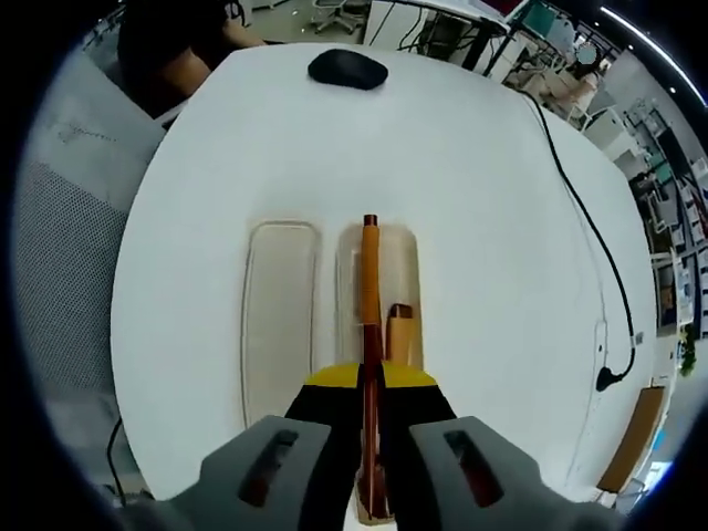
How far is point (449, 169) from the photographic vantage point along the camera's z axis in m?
0.207

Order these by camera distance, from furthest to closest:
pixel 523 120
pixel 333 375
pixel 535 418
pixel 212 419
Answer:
pixel 523 120 > pixel 535 418 > pixel 212 419 > pixel 333 375

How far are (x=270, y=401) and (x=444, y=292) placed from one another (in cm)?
15.2

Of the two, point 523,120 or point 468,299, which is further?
point 523,120

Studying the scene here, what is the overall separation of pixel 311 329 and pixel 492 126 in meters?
0.323

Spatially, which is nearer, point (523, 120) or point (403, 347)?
point (403, 347)

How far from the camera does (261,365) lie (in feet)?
0.451

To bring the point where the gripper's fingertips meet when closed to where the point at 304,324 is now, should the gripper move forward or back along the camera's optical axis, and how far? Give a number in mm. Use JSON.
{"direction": "forward", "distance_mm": 23}

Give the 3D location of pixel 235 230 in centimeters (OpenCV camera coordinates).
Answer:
(-10.2, -2.1, 16.2)

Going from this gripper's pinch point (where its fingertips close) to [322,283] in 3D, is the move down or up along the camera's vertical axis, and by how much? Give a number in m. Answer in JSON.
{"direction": "up", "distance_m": 0.037}

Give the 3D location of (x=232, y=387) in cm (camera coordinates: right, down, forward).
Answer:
(-9.6, 9.4, 12.9)

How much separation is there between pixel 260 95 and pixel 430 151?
0.689 feet

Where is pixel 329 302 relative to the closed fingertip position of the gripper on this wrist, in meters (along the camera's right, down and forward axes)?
(-0.037, -0.024, 0.029)

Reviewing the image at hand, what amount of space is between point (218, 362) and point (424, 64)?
462 mm

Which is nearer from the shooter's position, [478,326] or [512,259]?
[478,326]

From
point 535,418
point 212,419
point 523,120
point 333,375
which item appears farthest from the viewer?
point 523,120

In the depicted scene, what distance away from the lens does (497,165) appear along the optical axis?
8.79 inches

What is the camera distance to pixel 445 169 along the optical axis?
0.677 ft

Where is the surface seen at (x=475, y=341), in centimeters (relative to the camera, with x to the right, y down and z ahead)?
(8.7, 6.7, 16.3)

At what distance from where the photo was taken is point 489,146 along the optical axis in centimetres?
23.1

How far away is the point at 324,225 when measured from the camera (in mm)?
173

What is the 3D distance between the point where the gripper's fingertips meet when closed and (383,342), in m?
0.022

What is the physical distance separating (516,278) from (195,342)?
10.90 inches

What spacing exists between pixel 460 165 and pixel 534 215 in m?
0.105

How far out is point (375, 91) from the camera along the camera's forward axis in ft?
0.758

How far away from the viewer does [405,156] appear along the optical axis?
204 millimetres

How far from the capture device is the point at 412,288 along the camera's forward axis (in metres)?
0.164
